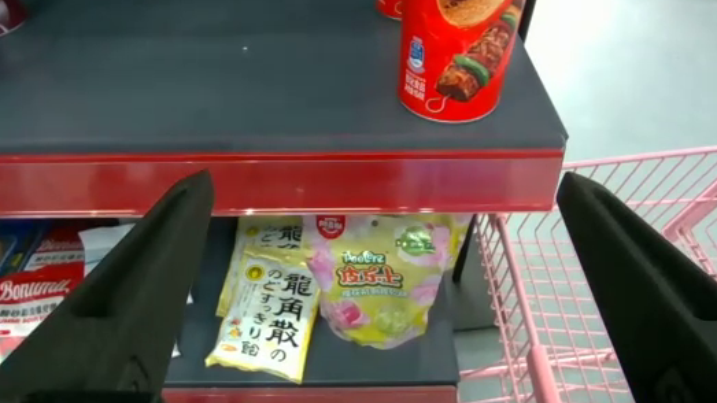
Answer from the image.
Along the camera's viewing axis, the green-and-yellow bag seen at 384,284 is 54.4 centimetres out.
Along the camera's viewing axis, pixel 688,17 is 206.7 centimetres out.
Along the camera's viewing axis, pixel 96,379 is 6.6 centimetres out.
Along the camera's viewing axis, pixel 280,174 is 27.6 centimetres out.
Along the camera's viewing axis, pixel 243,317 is 61.7 centimetres out.
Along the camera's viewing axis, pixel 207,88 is 30.9 centimetres out.
